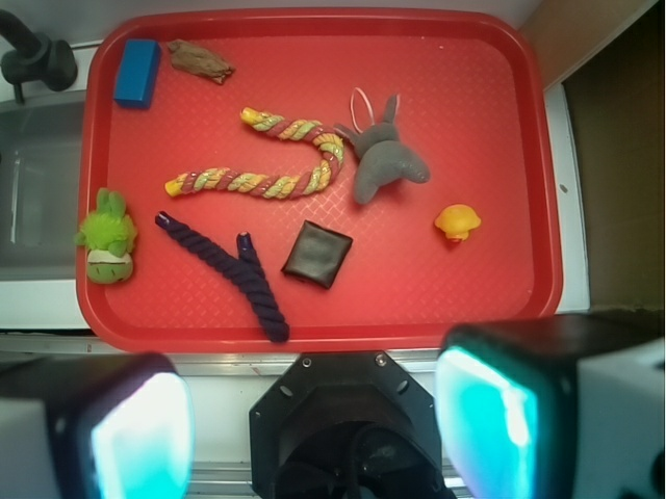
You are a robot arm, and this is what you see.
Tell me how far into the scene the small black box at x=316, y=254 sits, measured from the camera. 29.4 centimetres
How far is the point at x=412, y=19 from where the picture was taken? 31.4 centimetres
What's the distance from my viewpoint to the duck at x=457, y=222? 29.5 centimetres
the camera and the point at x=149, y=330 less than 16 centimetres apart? No
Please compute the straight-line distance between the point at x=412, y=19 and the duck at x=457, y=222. 20.1 centimetres
